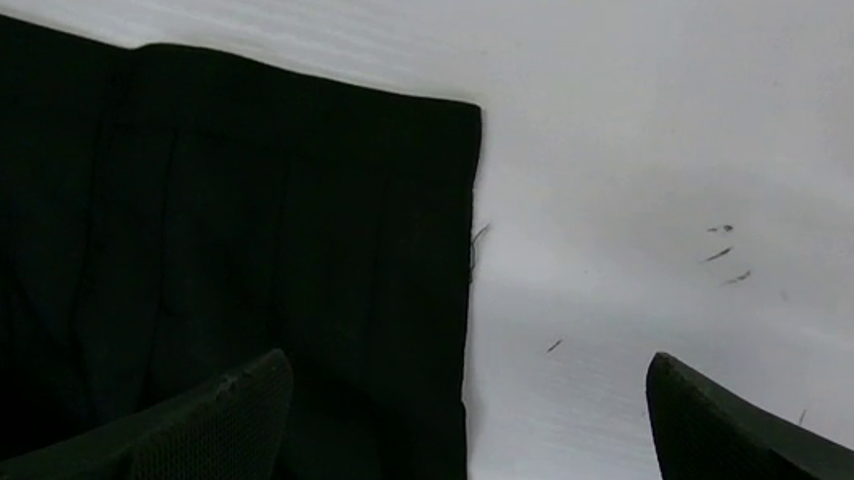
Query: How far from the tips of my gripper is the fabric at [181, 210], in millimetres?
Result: 161
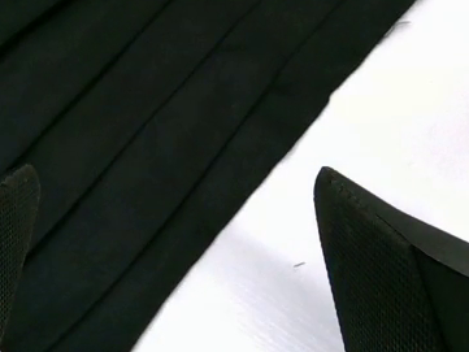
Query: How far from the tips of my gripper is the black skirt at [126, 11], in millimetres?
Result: 223
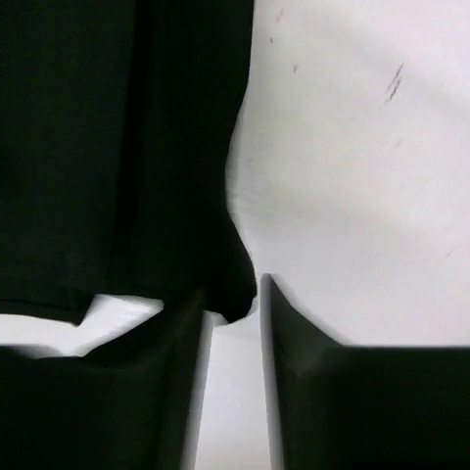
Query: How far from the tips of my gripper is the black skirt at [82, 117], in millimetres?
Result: 88
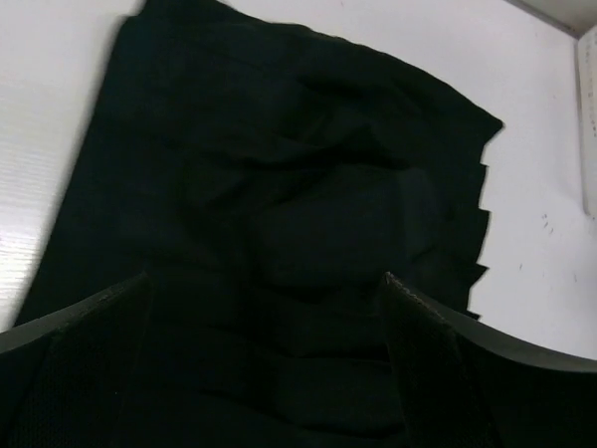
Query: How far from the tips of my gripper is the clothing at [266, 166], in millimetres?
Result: 180
